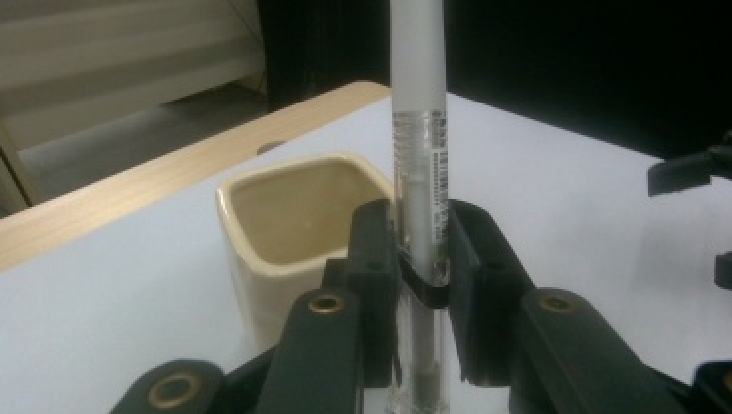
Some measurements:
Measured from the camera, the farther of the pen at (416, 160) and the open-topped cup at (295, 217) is the open-topped cup.
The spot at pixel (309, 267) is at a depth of 169 mm.
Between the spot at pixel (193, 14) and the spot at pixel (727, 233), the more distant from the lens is the spot at pixel (193, 14).
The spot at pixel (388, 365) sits 81 mm from the camera.
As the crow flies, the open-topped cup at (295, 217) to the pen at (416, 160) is 157 mm.
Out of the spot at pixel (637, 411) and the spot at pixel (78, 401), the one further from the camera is the spot at pixel (78, 401).
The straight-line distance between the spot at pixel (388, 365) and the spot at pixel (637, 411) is 42 mm.
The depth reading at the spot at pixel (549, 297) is 73 mm.
